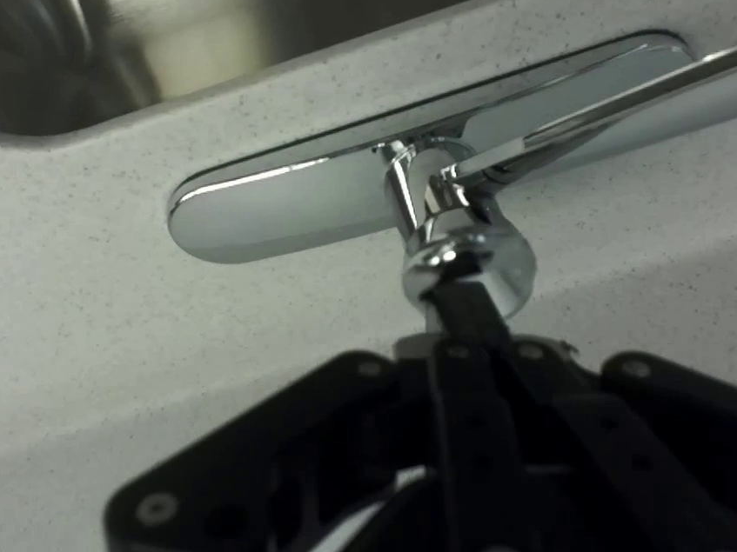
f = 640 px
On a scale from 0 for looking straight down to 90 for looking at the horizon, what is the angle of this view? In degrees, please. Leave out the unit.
49
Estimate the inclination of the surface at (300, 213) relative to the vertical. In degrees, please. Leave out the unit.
86
